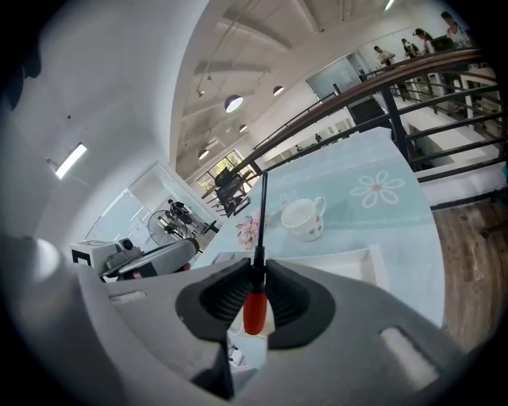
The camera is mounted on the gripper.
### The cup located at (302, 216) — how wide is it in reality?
11.3 cm

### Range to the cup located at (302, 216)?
33.0 cm

